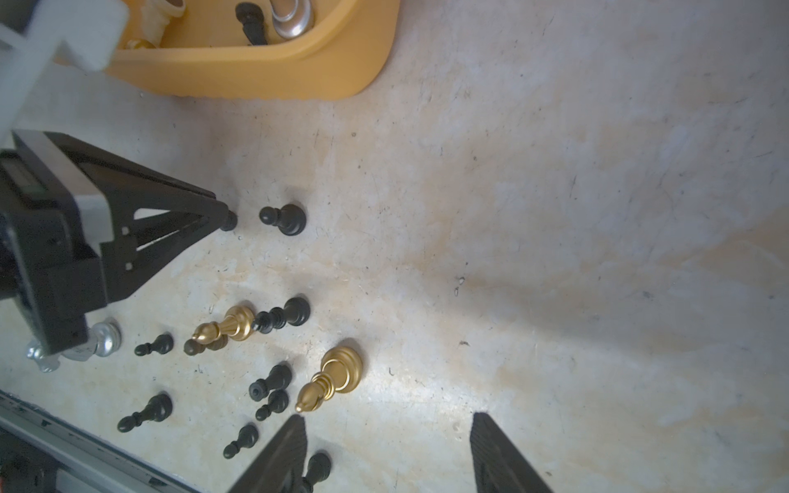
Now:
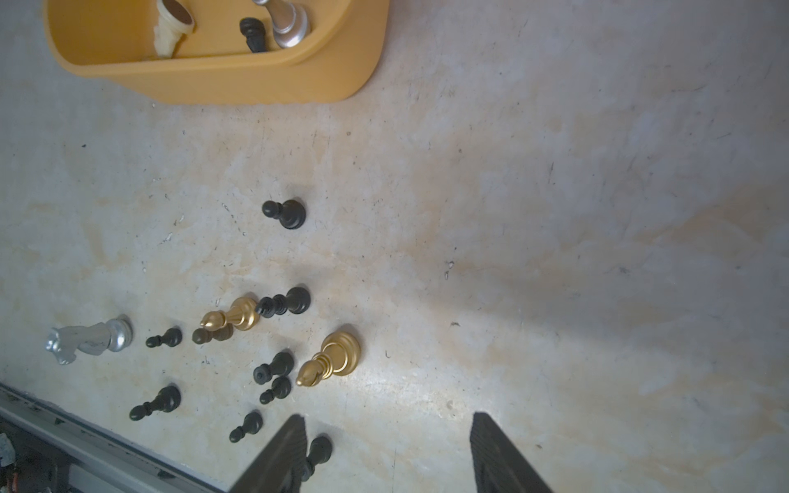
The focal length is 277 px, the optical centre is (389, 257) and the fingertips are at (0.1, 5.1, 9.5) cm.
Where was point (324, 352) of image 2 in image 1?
[324, 371]
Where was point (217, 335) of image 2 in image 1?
[211, 346]
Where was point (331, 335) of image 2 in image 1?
[332, 351]
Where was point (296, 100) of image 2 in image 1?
[298, 96]
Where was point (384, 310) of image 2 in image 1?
[389, 325]
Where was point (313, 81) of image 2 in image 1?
[317, 76]
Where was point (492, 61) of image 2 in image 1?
[512, 62]
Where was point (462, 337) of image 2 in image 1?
[472, 358]
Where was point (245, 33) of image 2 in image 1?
[242, 20]
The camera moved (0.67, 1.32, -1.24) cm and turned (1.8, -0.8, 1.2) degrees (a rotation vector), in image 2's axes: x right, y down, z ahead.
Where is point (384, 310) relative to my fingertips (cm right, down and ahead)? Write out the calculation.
Match in image 1: (389, 325)
Lens distortion: small
Without the rotation = (389, 325) rotated by (-1.8, 0.8, -1.2) degrees = (394, 334)
Shift in y = 334 - 310 = 24 px
Pixels from centre = 334 - 257 = 77 px
Depth = (focal length * move down - pixels from centre * move ahead) / shift = (277 * 1.32 - 77 * (-1.24)) / 24 = (365.64 - (-95.48)) / 24 = 461.12 / 24 = 19.2 cm
Right of the camera: about -0.3 cm
Down from the camera: about 3.5 cm
From the fingertips = (right, down, depth) - fingertips = (-0.3, 3.5, 19.2) - (0.1, 5.1, 9.5) = (-0.4, -1.6, 9.7) cm
Between the fingers? no
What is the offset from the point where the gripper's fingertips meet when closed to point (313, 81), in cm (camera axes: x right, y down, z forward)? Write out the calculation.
Match in image 1: (317, 76)
Lens distortion: small, but non-square pixels can throw off triangulation
Estimated depth: about 16.6 cm
Right of the camera: about -4.6 cm
Down from the camera: about -9.9 cm
From the fingertips = (right, down, depth) - fingertips = (-4.6, -9.9, 16.6) - (0.1, 5.1, 9.5) = (-4.7, -15.0, 7.1) cm
Between the fingers? no
